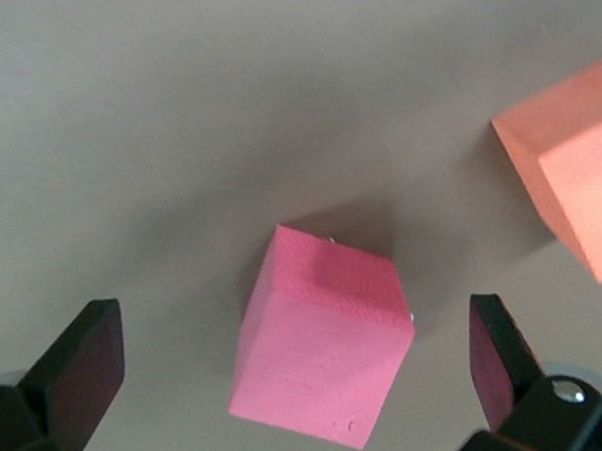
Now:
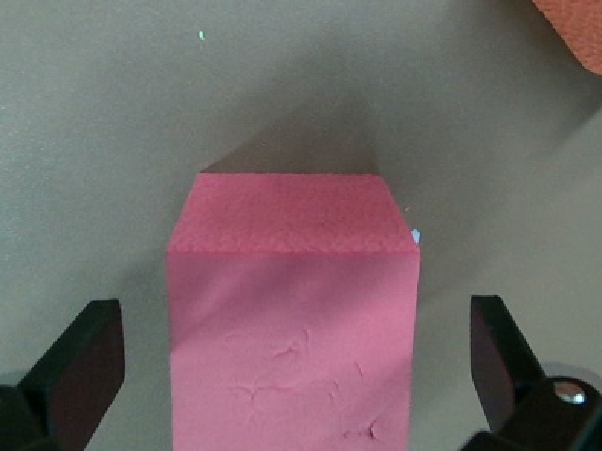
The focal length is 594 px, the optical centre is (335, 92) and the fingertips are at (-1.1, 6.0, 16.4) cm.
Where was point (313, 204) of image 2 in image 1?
[353, 275]
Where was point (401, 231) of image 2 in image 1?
[404, 313]
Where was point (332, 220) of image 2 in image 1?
[364, 293]
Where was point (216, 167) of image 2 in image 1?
[290, 224]
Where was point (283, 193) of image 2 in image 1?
[333, 260]
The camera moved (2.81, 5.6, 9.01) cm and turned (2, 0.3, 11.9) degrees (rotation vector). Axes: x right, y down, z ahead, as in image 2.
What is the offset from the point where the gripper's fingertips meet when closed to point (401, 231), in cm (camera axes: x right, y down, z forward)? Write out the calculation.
Match in image 1: (404, 313)
Lens distortion: small
Without the rotation = (404, 313) rotated by (-2, -0.3, -11.9) degrees = (449, 318)
Parallax in y = 318 − 231 = 87 px
Pixels from centre = 318 − 92 = 226 px
Depth = (focal length × move down − pixels from centre × move ahead) ÷ parallax = (594 × 5.6 − 226 × 9.01) ÷ 87 = (3326.4 − 2036.26) ÷ 87 = 1290.14 ÷ 87 = 14.8 cm
Right of the camera = (x − centre x) × depth ÷ focal length = (401 − 335) × 14.8 ÷ 594 = 1.6 cm
Down from the camera = (y − centre y) × depth ÷ focal length = (231 − 92) × 14.8 ÷ 594 = 3.5 cm
Offset = (right, down, depth) − fingertips = (1.6, 3.5, 14.8) − (-1.1, 6.0, 16.4) = (2.7, -2.5, -1.6) cm
Between the fingers? no
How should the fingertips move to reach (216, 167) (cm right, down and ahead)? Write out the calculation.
Match in image 1: (290, 224)
Lens distortion: small
Without the rotation = (290, 224) rotated by (-2, -0.3, -11.9) degrees = (317, 253)
Parallax in x = 317 − 216 = 101 px
Pixels from centre = 317 − 335 = -18 px
Depth = (focal length × move right − pixels from centre × move ahead) ÷ parallax = (594 × 2.81 − (-18) × 9.01) ÷ 101 = (1669.14 − (-162.18)) ÷ 101 = 1831.32 ÷ 101 = 18.1 cm
Right of the camera = (x − centre x) × depth ÷ focal length = (216 − 335) × 18.1 ÷ 594 = -3.6 cm
Down from the camera = (y − centre y) × depth ÷ focal length = (167 − 92) × 18.1 ÷ 594 = 2.3 cm
Offset = (right, down, depth) − fingertips = (-3.6, 2.3, 18.1) − (-1.1, 6.0, 16.4) = (-2.5, -3.7, 1.7) cm
Between the fingers? no
